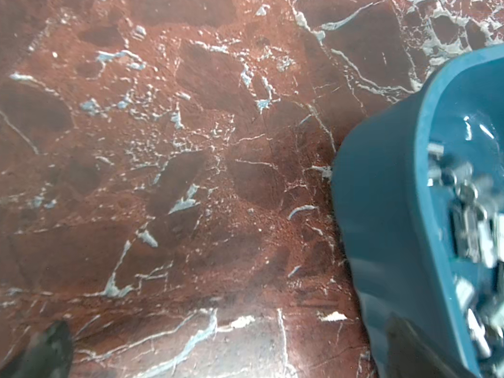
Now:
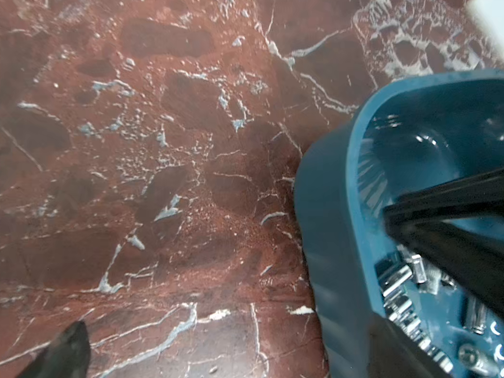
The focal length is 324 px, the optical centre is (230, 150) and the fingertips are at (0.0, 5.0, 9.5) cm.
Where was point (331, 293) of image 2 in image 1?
[368, 296]
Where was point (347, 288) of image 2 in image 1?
[404, 289]
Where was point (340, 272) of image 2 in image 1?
[393, 271]
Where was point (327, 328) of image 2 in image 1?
[373, 335]
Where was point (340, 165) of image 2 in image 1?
[404, 144]
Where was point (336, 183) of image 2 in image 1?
[400, 165]
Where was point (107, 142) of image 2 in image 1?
[114, 122]
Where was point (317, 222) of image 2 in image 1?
[359, 214]
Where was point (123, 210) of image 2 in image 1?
[133, 201]
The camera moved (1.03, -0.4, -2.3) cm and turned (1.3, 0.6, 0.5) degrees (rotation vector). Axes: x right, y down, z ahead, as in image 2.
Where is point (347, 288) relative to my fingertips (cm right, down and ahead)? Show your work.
Match in image 1: (404, 289)
Lens distortion: small
Corrected for the turn = (404, 289) rotated by (-1.3, -0.6, -0.5) degrees = (403, 295)
Parallax in x = 403 − 347 = 56 px
Pixels from centre = 403 − 230 = 173 px
Depth = (focal length × move right − pixels from centre × move ahead) ÷ parallax = (324 × 1.03 − 173 × (-2.3)) ÷ 56 = (333.72 − (-397.9)) ÷ 56 = 731.62 ÷ 56 = 13.1 cm
Right of the camera ≈ 4.8 cm
Down from the camera ≈ 5.2 cm
From the fingertips = (right, down, depth) − fingertips = (4.8, 5.2, 13.1) − (0.0, 5.0, 9.5) = (4.8, 0.2, 3.6) cm
Between the fingers? no
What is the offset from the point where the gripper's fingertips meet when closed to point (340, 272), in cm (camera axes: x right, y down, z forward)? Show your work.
Match in image 1: (393, 271)
Lens distortion: small
Corrected for the turn = (393, 271) rotated by (-1.3, -0.6, -0.5) degrees = (391, 277)
Parallax in x = 391 − 340 = 51 px
Pixels from centre = 391 − 230 = 161 px
Depth = (focal length × move right − pixels from centre × move ahead) ÷ parallax = (324 × 1.03 − 161 × (-2.3)) ÷ 51 = (333.72 − (-370.3)) ÷ 51 = 704.02 ÷ 51 = 13.8 cm
Right of the camera ≈ 4.7 cm
Down from the camera ≈ 4.9 cm
From the fingertips = (right, down, depth) − fingertips = (4.7, 4.9, 13.8) − (0.0, 5.0, 9.5) = (4.7, -0.1, 4.3) cm
Between the fingers? no
